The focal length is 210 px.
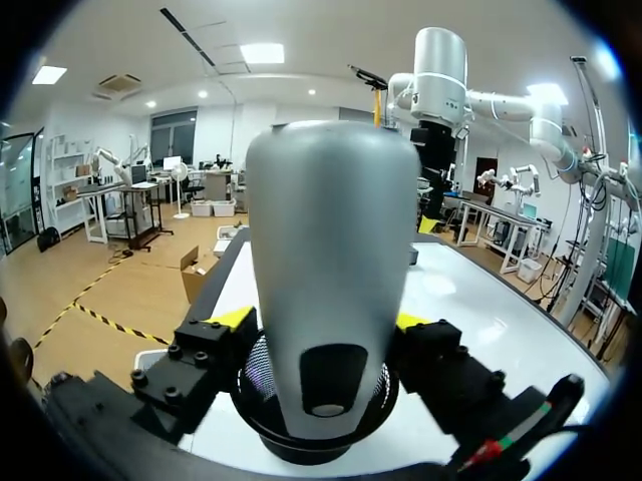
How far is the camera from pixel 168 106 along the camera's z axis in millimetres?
3605

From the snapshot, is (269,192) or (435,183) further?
(435,183)

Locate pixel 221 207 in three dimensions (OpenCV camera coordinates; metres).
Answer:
(-1.730, -0.453, 3.391)

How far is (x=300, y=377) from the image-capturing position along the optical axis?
0.072 meters

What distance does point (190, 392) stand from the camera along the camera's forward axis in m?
0.040

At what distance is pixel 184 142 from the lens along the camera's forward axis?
4392mm

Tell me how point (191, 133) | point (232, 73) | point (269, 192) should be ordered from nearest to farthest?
point (269, 192), point (232, 73), point (191, 133)

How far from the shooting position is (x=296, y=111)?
14.685 feet

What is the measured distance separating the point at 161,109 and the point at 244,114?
2.513 meters

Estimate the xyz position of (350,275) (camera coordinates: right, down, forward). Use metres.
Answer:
(0.009, 0.012, 0.062)

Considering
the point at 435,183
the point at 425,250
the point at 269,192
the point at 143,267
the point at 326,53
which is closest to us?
the point at 269,192

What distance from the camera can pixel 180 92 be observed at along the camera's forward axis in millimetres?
2981

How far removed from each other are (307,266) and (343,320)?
0.023 metres

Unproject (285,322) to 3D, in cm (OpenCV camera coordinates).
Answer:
(-1.2, 3.1, 6.9)

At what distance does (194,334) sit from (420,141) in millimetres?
364

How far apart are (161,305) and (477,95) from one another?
2.121 m

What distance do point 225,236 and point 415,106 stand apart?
2.051 m

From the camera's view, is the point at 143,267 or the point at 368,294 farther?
the point at 143,267

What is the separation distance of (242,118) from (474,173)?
680.3cm

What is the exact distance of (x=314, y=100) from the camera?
4.221 meters

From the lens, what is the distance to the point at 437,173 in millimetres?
286

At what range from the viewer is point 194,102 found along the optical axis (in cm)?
379.3
